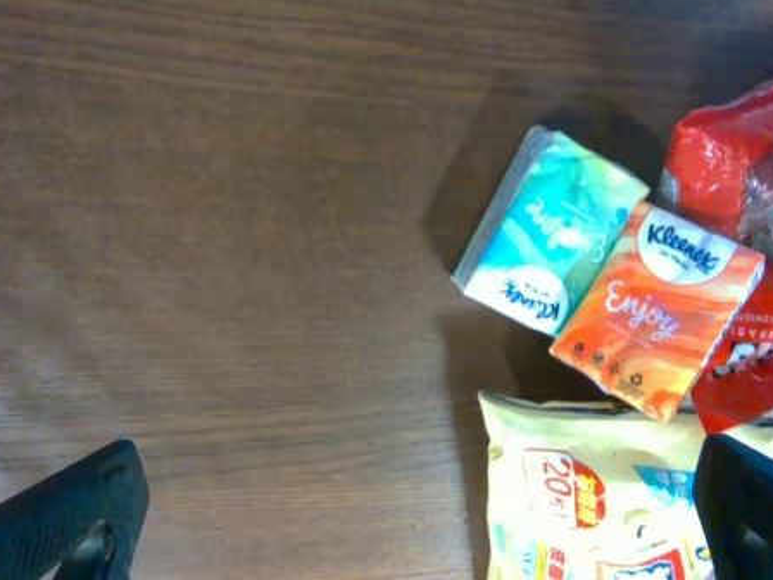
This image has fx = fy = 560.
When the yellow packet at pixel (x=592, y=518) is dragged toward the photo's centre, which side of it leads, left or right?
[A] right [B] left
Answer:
B
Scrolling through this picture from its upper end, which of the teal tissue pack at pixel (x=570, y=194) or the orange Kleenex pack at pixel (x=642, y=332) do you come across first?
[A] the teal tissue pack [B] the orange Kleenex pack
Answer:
A
